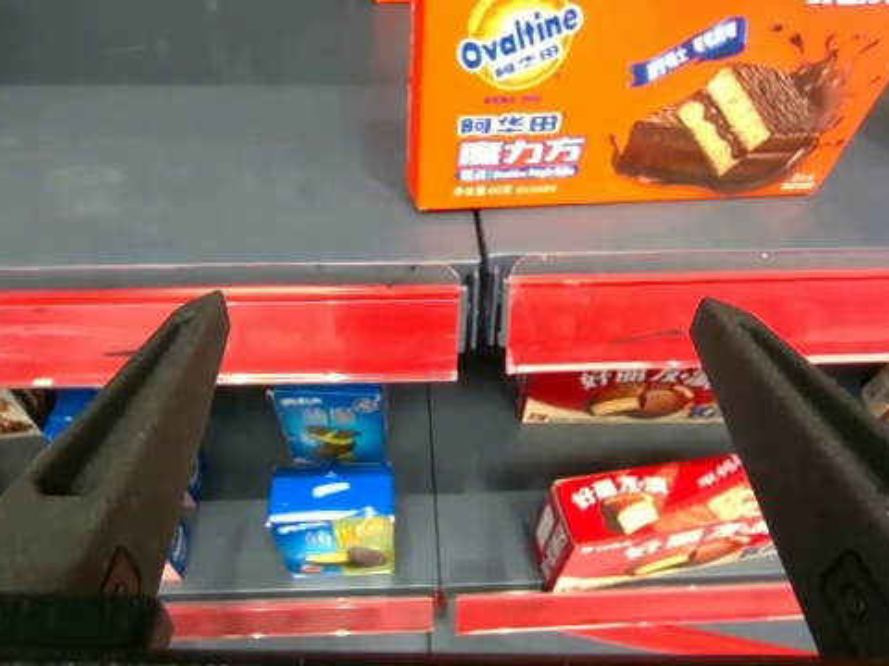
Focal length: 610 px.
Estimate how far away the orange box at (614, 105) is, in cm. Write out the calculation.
Physical span ≈ 17.5 cm
Opposite edges: (412, 105), (873, 105)
Apparent span = 873 − 412 = 461 px
Depth = focal length × physical span ÷ apparent span = 610 × 17.5 ÷ 461 = 23.2 cm
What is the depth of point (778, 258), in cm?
23.6
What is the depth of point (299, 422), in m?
0.550
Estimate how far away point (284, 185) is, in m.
0.263
